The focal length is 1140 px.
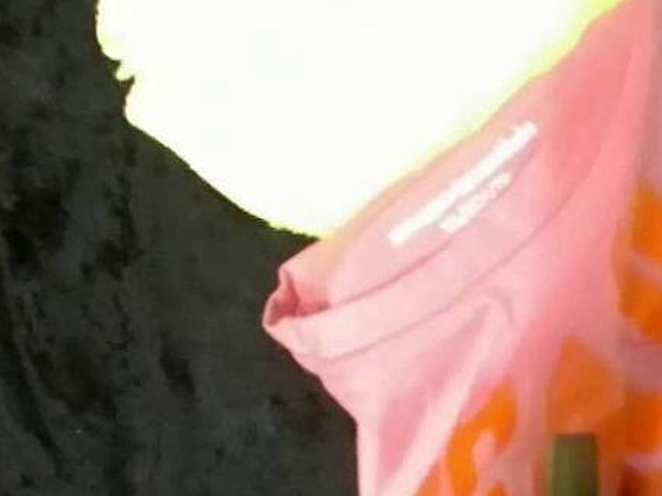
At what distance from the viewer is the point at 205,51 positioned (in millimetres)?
320

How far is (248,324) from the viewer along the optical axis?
14.75 inches

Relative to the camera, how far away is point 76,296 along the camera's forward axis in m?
0.391

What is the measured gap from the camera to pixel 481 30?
0.977ft

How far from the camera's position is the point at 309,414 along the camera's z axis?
37.5 cm

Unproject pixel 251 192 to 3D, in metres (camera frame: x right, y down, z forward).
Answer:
(-0.020, -0.014, 0.316)

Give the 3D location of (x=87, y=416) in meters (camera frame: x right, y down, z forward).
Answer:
(-0.078, 0.056, 0.399)

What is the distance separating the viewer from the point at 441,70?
0.302 m

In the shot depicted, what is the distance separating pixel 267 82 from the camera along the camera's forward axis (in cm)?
31.5

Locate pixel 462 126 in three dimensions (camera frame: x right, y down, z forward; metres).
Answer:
(0.034, -0.032, 0.300)

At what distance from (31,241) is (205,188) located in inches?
2.42

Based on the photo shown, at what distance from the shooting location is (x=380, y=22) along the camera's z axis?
306mm

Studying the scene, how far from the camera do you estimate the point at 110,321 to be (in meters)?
0.389

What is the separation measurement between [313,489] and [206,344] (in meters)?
0.058
